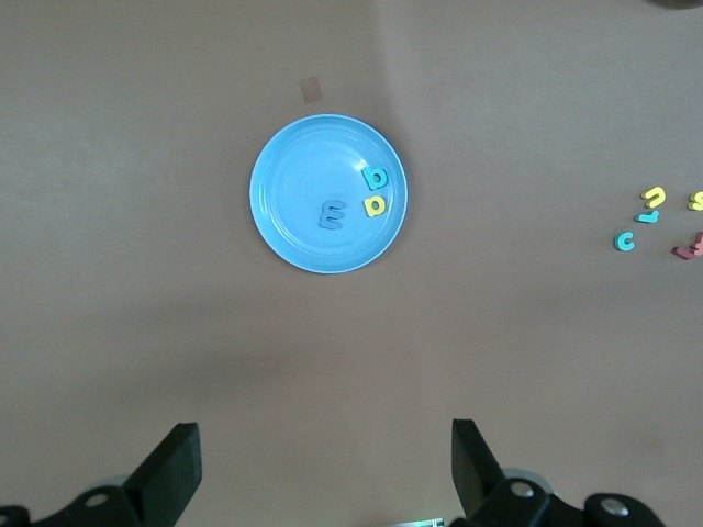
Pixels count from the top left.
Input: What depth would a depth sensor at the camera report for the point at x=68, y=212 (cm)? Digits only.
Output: 55.3
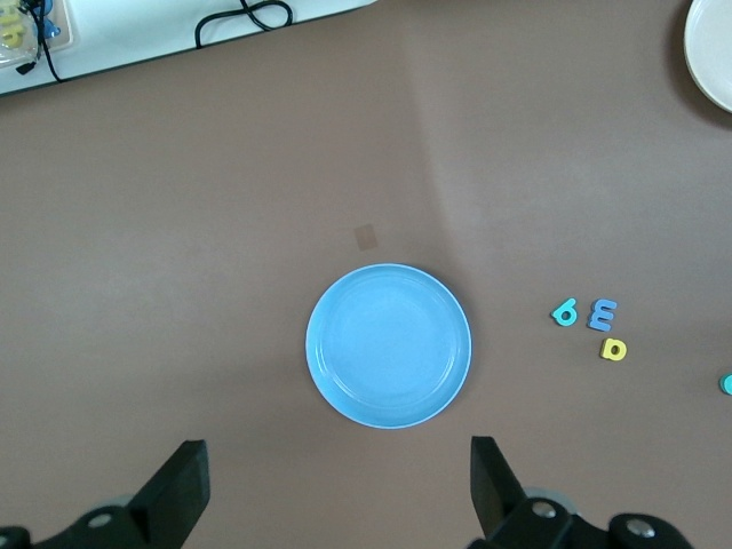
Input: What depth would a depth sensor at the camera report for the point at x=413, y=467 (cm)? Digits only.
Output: 55.2
